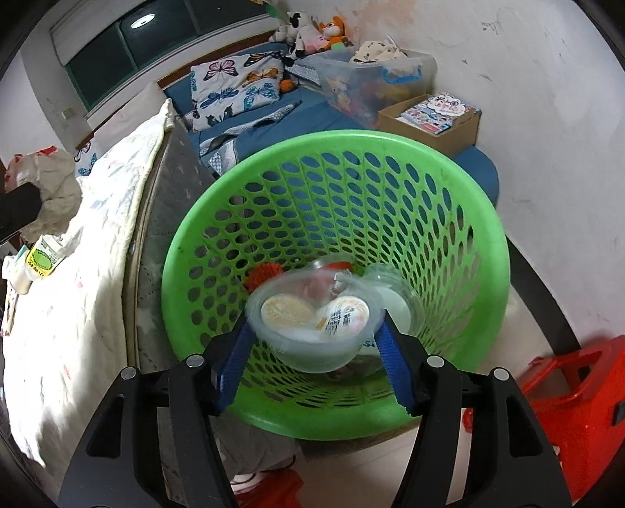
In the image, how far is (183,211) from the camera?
0.951ft

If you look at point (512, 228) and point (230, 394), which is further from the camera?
point (512, 228)

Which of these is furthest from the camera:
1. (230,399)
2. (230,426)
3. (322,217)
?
(322,217)

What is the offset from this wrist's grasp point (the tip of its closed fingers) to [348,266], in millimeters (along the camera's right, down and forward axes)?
(48, -16, 219)

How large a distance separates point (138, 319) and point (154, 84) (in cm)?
165.5

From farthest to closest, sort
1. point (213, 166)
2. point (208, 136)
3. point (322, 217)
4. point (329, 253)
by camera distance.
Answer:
point (208, 136), point (213, 166), point (329, 253), point (322, 217)

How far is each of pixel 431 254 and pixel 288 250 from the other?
0.617 ft

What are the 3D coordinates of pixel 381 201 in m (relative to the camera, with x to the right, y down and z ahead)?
(0.079, -0.060, 0.272)

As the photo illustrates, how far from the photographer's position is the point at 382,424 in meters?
0.09

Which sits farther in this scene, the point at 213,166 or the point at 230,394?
the point at 213,166

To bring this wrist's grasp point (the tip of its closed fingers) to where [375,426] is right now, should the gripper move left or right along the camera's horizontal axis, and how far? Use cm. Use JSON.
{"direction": "right", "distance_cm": 2.8}

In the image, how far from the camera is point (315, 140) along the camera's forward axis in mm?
240

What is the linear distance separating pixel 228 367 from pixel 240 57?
164.4cm

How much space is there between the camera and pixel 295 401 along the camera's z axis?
130 millimetres

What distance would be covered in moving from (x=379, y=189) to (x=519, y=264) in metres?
0.72

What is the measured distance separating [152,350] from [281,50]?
169.3 centimetres

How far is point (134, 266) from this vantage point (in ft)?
0.51

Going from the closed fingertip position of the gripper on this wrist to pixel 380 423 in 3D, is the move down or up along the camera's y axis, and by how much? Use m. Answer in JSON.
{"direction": "down", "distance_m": 0.046}

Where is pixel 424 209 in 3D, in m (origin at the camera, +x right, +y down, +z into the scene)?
(0.113, -0.044, 0.228)

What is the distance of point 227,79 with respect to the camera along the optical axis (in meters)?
1.10

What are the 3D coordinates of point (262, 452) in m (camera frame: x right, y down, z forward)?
(-0.053, 0.203, 0.176)

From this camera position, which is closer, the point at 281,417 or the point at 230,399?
the point at 230,399

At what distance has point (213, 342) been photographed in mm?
85

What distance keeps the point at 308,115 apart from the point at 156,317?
96.9 cm

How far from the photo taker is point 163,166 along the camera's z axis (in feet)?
0.90

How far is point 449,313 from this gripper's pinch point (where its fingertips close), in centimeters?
12.4

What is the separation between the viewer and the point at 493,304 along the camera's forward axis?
0.11 m
